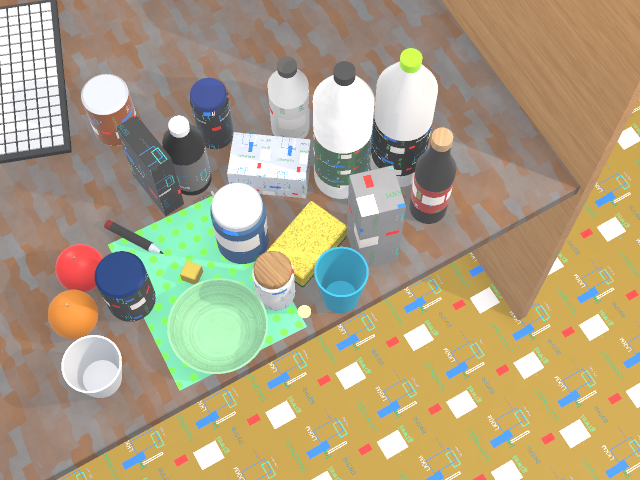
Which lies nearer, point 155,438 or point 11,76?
point 11,76

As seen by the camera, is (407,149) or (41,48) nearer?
(407,149)

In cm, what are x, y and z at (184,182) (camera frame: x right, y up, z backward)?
(-21.2, 9.0, -168.0)

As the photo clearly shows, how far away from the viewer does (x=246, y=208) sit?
1.56 m

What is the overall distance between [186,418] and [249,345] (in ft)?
2.21

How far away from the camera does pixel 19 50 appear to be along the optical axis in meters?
1.81

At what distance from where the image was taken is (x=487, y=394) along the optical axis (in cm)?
224.3

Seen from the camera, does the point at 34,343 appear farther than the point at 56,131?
No

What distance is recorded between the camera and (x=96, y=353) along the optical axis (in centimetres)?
159.1

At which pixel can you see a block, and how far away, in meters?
[191, 272], 1.642 meters

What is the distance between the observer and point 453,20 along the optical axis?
1853 mm

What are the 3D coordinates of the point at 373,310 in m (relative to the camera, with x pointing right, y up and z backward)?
(0.116, -0.152, -2.318)

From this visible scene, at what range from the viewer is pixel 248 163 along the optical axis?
5.486 ft

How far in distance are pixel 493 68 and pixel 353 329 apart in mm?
722

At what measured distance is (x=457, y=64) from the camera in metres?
1.82

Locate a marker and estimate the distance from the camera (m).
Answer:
(131, 236), 1.677 m

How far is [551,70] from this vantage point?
162.7cm

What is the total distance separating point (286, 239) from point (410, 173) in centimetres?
22.4

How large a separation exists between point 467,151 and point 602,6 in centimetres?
39.8
